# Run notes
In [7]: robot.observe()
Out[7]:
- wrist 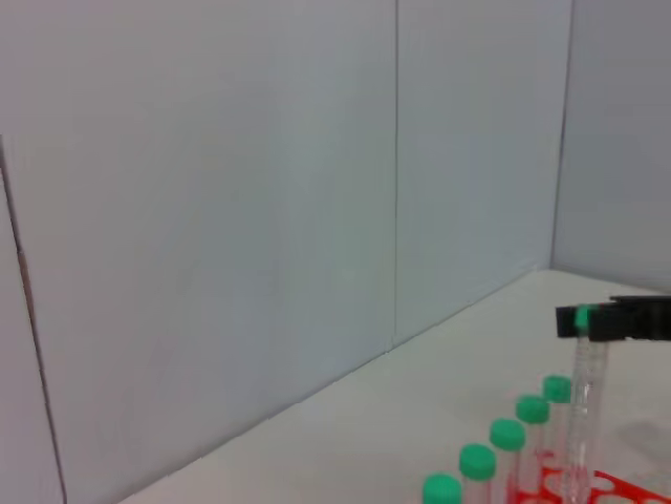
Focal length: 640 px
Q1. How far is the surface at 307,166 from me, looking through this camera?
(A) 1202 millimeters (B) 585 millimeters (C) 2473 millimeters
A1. B

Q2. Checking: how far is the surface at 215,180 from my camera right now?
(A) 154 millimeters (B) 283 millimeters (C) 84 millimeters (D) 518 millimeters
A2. D

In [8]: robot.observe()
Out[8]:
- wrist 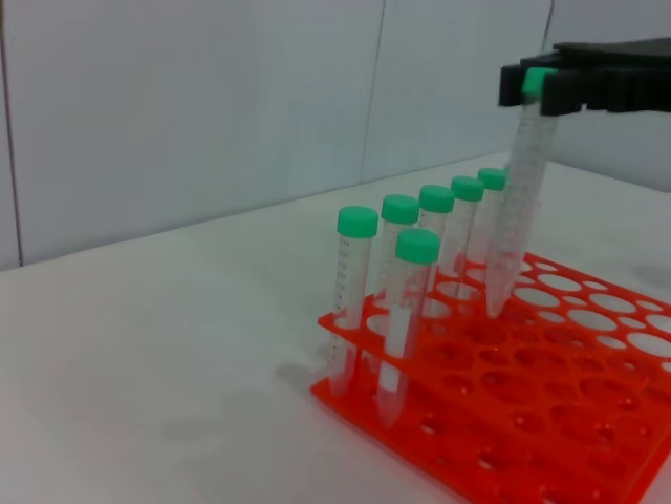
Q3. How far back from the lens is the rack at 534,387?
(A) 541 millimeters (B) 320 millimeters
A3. B

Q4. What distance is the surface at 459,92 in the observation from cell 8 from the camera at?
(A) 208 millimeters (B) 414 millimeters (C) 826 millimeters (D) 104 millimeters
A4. C

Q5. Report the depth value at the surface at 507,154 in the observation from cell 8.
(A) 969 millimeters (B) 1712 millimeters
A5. A

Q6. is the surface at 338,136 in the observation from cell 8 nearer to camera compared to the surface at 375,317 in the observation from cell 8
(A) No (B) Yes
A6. A

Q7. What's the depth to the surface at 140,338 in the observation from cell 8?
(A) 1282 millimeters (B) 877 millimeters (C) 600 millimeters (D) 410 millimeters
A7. D

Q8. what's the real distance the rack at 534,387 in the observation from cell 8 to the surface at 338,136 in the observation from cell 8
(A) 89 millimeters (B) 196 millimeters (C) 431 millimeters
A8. C

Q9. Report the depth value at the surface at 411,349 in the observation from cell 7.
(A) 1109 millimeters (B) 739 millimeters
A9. B

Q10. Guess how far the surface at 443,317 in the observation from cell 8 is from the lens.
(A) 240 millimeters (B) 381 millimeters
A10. B

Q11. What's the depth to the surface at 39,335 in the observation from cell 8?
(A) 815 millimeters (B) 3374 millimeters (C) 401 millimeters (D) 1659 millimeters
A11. C

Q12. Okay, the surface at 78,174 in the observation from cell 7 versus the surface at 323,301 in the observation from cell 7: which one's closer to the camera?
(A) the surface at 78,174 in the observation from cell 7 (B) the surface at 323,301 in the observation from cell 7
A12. A

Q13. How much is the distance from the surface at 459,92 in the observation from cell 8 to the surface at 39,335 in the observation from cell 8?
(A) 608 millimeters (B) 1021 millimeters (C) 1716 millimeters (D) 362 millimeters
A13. A

